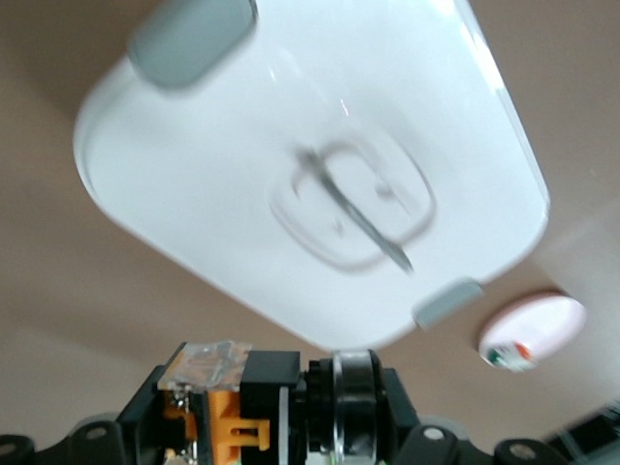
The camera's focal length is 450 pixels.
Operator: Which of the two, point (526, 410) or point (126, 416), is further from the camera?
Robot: point (526, 410)
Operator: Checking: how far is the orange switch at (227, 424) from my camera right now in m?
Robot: 0.124 m
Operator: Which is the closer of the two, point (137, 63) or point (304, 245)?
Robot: point (137, 63)
